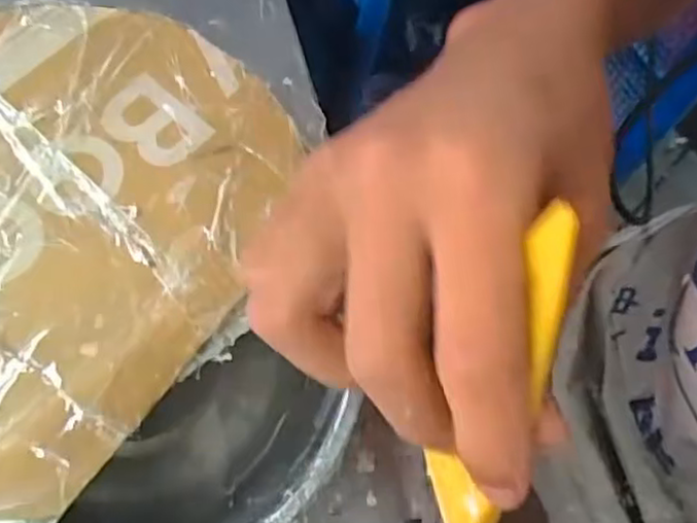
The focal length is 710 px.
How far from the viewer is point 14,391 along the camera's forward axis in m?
0.261

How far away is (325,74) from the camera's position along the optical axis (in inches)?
26.11

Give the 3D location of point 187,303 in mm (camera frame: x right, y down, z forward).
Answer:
(-64, 16, 279)

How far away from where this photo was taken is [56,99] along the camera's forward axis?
0.309 metres

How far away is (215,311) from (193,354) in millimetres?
19

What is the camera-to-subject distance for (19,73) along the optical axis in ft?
1.023

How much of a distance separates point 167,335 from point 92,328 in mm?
29

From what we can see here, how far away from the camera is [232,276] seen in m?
0.287

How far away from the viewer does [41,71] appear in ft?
1.027

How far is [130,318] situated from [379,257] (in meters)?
0.140

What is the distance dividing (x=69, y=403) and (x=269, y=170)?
121 mm

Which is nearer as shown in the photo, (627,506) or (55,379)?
(55,379)

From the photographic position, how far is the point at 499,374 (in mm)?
162

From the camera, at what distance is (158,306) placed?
0.277m

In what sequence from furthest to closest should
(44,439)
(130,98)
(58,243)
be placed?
(130,98) > (58,243) > (44,439)

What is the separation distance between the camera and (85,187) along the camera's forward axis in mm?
294

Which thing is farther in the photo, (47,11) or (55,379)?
(47,11)

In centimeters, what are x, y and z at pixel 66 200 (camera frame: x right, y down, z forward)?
(-11.9, -2.6, 29.2)

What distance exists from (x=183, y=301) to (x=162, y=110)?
0.300ft

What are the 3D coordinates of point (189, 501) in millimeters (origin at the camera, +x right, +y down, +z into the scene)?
(-69, 103, 310)

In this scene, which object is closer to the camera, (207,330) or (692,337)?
(207,330)

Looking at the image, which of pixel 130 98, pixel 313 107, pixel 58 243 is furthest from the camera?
pixel 313 107
